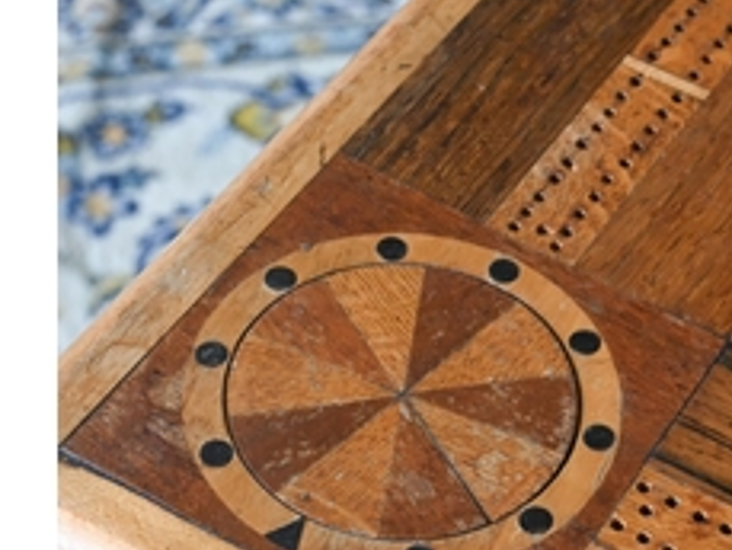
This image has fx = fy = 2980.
* **depth reading for the inlaid dot border (centimetres):** 63
